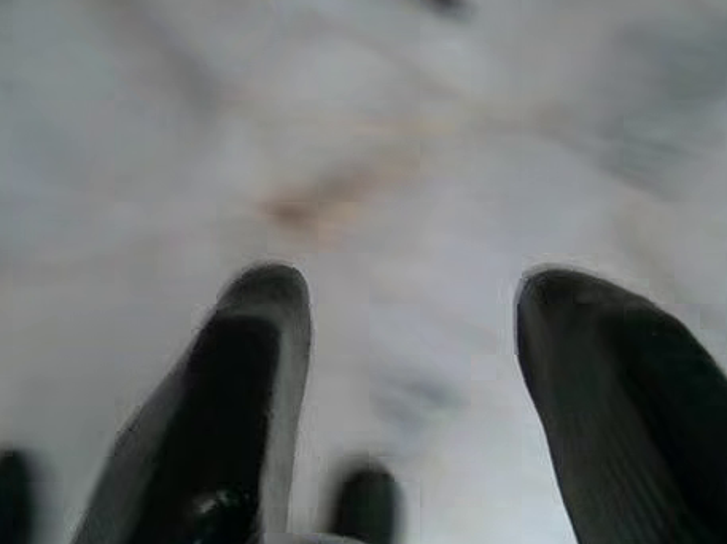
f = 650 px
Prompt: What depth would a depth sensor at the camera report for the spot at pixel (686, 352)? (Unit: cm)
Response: 6.9

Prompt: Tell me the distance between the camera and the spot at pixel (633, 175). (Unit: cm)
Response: 82.1

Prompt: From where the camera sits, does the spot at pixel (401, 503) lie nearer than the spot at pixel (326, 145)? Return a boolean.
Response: true

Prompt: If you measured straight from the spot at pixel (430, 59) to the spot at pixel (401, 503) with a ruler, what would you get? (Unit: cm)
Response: 53.2

